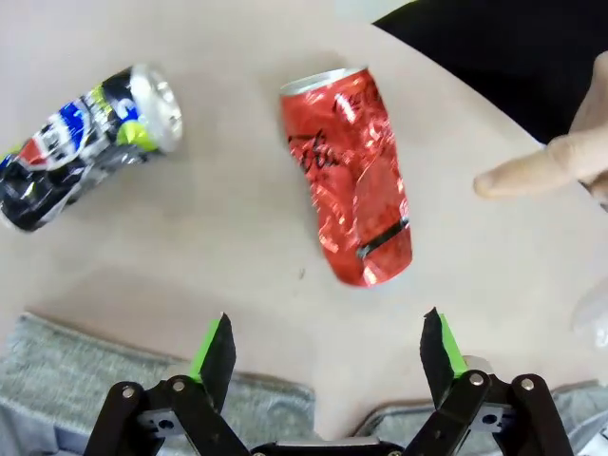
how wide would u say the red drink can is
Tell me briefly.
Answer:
52 millimetres or so.
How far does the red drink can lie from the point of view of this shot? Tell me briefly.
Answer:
About 180 millimetres from the camera.
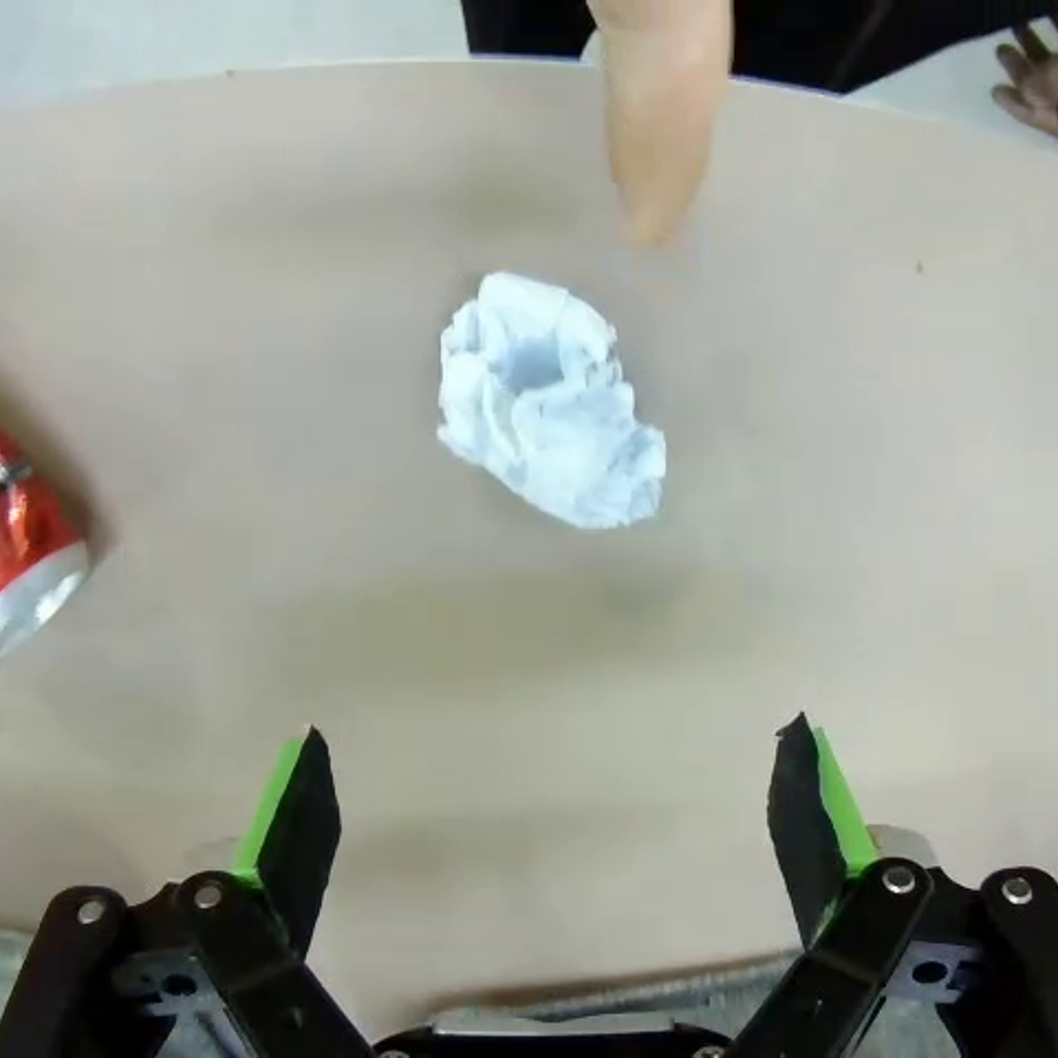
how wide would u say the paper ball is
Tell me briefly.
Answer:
62 millimetres or so.
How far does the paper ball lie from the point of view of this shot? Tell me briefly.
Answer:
About 173 millimetres from the camera.
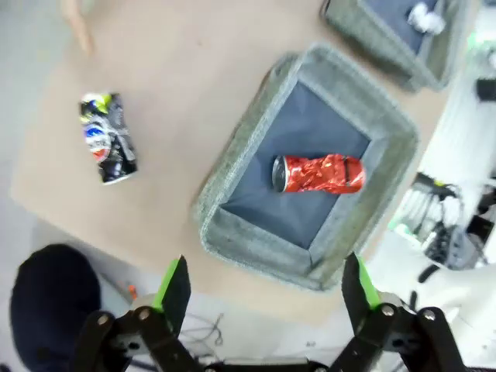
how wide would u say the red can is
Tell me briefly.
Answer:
44 millimetres or so.
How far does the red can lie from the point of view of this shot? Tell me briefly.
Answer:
About 366 millimetres from the camera.
